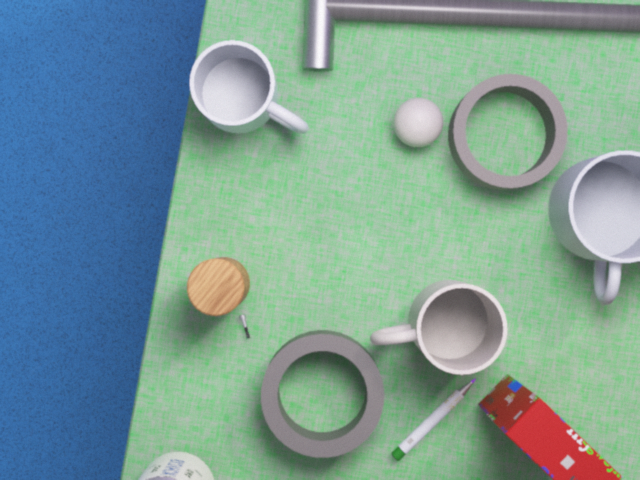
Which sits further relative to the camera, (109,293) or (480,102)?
(109,293)

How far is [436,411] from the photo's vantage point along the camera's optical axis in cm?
109.5

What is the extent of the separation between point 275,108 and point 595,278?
31.1 cm

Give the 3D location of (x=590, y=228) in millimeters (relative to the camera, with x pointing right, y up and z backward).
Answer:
(237, 10, -1098)

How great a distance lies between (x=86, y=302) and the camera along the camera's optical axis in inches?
71.81

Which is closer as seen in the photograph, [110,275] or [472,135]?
[472,135]

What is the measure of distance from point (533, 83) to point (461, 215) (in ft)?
0.434

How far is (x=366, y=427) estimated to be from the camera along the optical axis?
105.5 cm

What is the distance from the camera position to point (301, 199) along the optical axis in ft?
3.617

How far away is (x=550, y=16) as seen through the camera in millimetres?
1077

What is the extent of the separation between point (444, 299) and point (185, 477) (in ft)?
0.899

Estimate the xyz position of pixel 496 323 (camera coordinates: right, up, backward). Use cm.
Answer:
(14.7, -6.9, -104.1)

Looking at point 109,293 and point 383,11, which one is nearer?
point 383,11

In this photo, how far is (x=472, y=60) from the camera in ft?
3.616

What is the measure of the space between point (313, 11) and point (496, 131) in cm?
19.2

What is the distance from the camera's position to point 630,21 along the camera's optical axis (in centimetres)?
107.7

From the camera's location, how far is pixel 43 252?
5.984ft

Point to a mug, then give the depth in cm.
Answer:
(600, 215), 109.8 cm
